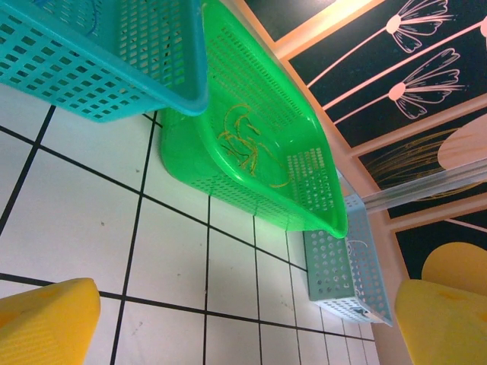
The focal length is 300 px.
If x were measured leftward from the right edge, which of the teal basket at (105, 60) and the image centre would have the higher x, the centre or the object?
the object
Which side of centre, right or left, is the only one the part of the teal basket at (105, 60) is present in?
left
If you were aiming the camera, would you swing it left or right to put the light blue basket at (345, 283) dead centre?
right
